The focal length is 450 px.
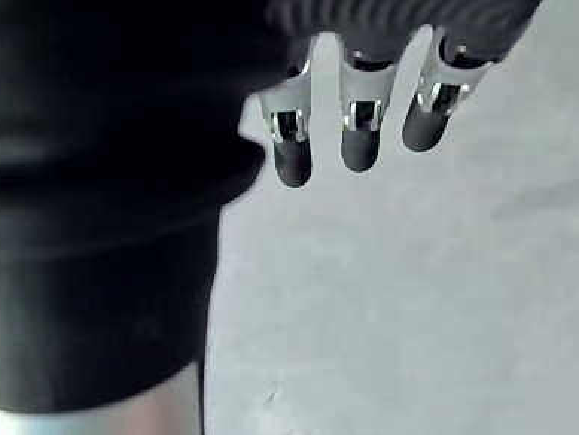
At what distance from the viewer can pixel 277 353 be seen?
278 mm

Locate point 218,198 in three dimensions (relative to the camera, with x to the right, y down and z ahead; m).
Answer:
(-0.010, -0.002, 0.061)

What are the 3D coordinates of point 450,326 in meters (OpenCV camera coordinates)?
(0.101, 0.069, 0.273)

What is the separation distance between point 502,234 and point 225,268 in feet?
0.634

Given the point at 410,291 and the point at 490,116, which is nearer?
the point at 410,291

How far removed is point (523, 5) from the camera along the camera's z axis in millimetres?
77

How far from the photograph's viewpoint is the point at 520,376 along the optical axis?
0.825ft

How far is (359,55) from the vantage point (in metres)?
0.126

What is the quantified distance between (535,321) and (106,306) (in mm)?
281

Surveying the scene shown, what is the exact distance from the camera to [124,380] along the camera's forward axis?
0.059 m

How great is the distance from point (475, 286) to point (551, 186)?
0.100 metres

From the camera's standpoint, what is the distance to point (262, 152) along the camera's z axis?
0.070m

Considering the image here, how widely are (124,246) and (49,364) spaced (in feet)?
0.058

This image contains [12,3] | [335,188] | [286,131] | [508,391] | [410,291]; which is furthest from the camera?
[335,188]

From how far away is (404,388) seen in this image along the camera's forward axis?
0.256 meters

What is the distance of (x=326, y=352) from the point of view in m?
0.274

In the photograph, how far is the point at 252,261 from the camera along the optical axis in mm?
319

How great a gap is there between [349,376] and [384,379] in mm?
21

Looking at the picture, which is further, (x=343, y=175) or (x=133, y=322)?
(x=343, y=175)

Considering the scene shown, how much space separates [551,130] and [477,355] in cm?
19.2

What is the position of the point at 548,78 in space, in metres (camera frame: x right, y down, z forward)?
(0.212, -0.113, 0.377)

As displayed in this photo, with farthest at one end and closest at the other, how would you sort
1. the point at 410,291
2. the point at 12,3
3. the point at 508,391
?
the point at 410,291, the point at 508,391, the point at 12,3

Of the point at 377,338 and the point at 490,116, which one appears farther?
the point at 490,116
